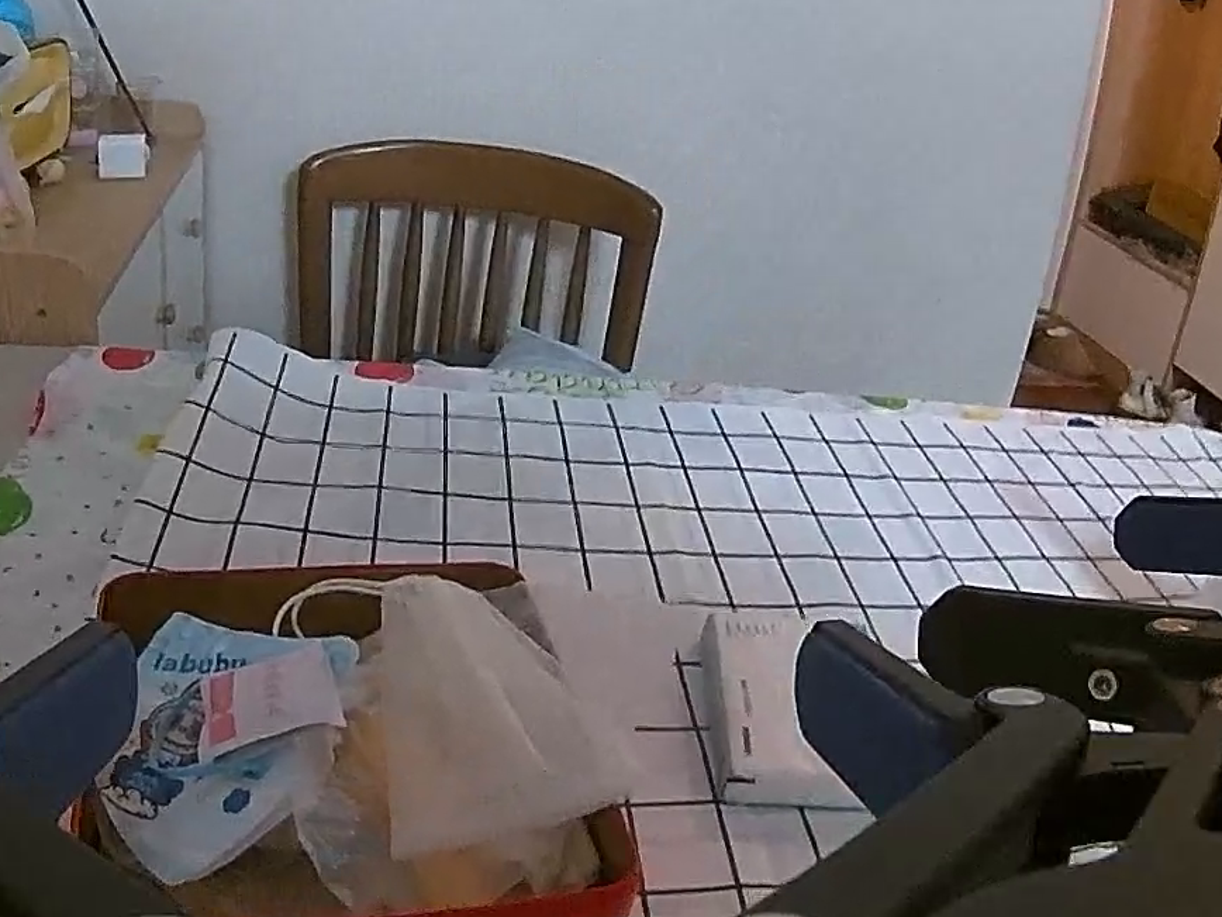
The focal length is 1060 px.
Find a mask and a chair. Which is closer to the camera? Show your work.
Mask: at (480, 712), depth ≈ 34.2 cm
Chair: at (473, 247), depth ≈ 133.7 cm
Compare the depths: 34.2 < 133.7
Answer: mask
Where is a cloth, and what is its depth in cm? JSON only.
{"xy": [762, 486], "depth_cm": 64.8}
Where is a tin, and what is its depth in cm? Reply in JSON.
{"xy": [617, 836], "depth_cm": 32.2}
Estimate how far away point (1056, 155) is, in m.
1.40
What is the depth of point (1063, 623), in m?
0.15
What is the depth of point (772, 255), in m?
1.43
